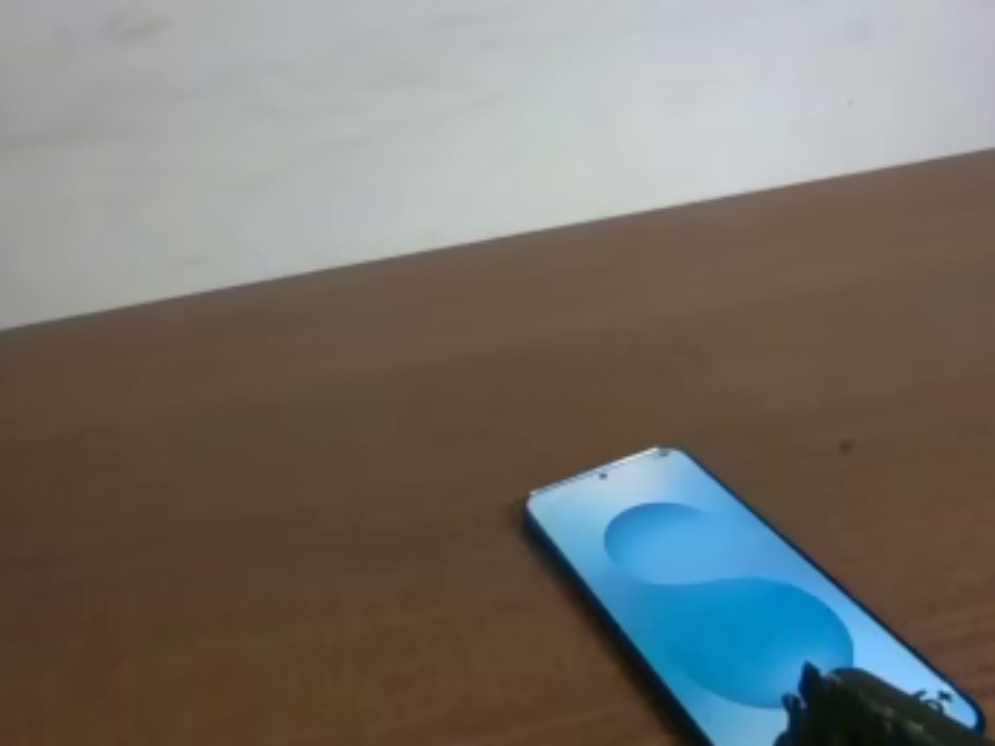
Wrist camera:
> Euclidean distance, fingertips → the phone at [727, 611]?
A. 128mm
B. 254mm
B
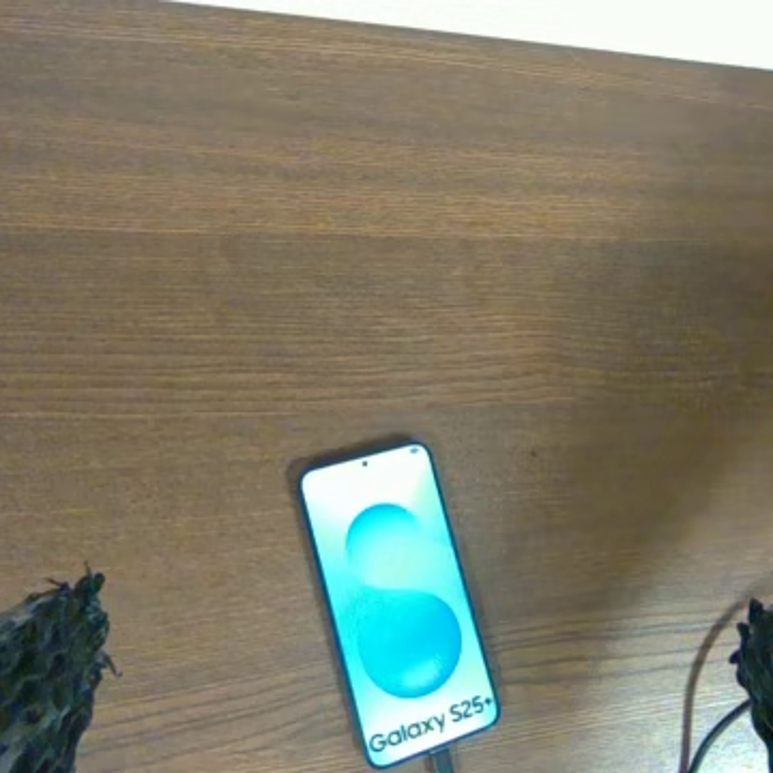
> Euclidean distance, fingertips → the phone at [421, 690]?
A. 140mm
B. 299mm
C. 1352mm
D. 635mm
B
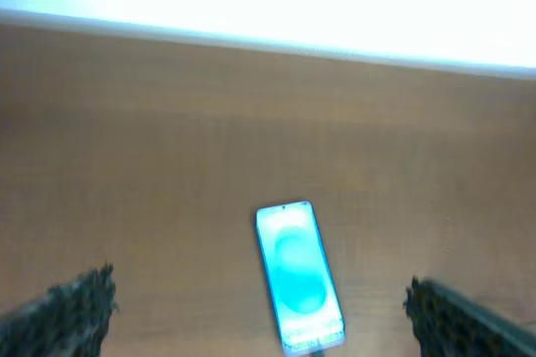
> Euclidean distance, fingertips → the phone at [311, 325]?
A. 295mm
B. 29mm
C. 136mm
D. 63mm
A
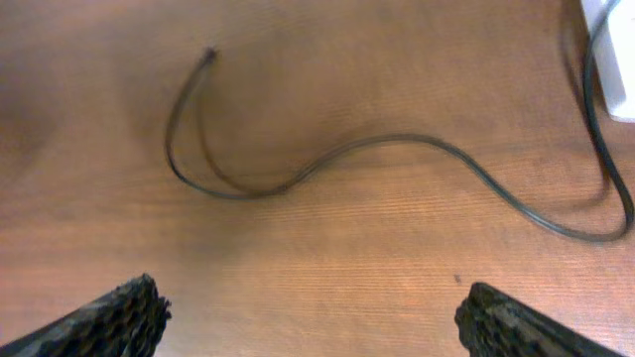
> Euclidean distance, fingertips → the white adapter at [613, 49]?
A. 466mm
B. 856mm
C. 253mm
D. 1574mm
C
